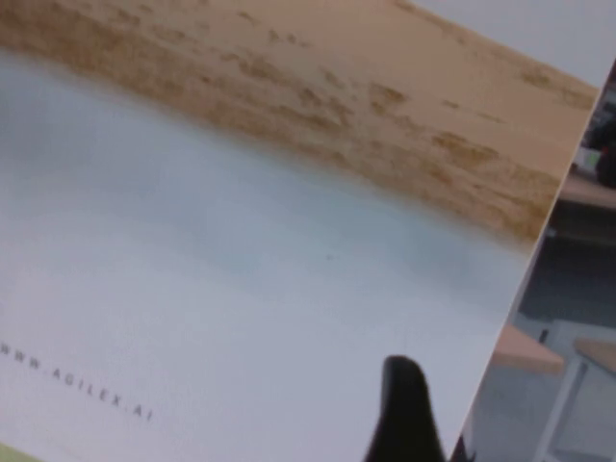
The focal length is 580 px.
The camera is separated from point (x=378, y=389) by 16.6 cm.
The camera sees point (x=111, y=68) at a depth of 17.9 cm.
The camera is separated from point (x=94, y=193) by 18.2 cm.
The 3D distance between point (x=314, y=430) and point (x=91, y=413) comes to 7.1 cm.
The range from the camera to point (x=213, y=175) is 17.4 cm.
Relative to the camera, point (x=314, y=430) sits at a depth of 17.0 cm.
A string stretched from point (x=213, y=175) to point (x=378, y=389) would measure 7.9 cm.
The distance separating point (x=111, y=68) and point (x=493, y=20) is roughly 11.2 cm.
